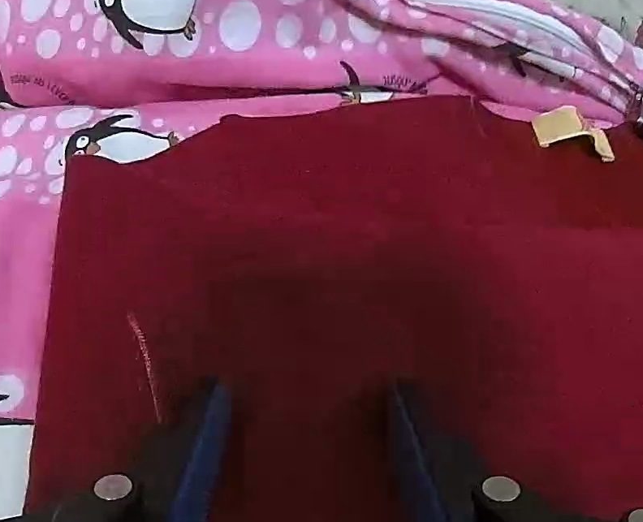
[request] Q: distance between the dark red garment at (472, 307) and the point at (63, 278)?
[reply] ~11.9 cm
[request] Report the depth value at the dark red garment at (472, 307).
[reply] ~13.7 cm
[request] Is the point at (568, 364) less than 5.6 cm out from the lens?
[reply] No
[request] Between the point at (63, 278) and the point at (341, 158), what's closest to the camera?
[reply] The point at (63, 278)
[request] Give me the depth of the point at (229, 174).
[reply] ~17.6 cm
